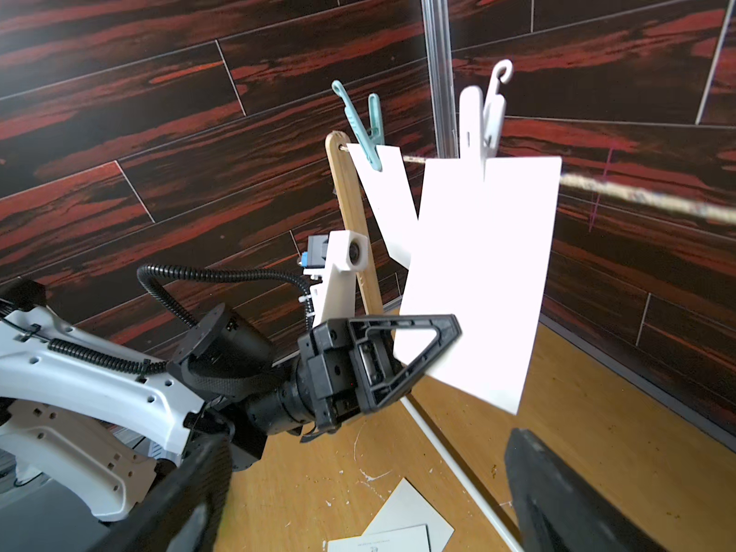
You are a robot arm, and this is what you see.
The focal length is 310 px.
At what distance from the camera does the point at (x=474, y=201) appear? Estimated at 21.0 cm.
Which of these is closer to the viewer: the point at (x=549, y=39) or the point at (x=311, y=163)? Closer: the point at (x=549, y=39)
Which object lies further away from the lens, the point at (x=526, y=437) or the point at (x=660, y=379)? The point at (x=660, y=379).
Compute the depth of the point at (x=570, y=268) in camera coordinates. Its depth is about 59.2 cm.
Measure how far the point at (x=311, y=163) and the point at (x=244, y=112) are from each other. About 15.6 cm apart.
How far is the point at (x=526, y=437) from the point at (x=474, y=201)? It comes to 15.4 cm.
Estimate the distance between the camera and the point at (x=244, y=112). That's 57.6 cm.
